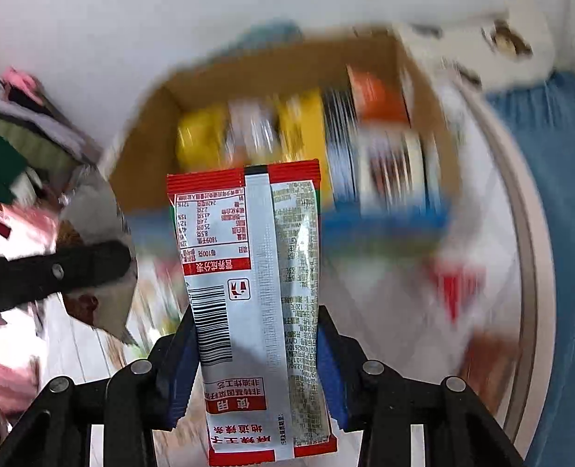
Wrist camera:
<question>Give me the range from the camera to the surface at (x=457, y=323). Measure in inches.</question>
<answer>9.7 inches.</answer>
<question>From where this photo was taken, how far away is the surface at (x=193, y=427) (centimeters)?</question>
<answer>Maybe 28.9 centimeters.</answer>
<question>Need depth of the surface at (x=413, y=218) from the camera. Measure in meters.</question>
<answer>0.209 meters from the camera.</answer>
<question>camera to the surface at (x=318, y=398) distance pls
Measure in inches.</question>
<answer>Depth: 4.1 inches.</answer>
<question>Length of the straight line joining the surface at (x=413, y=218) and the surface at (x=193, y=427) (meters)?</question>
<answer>Estimated: 0.344 meters.</answer>
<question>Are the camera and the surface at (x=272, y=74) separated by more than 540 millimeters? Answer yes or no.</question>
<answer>No</answer>
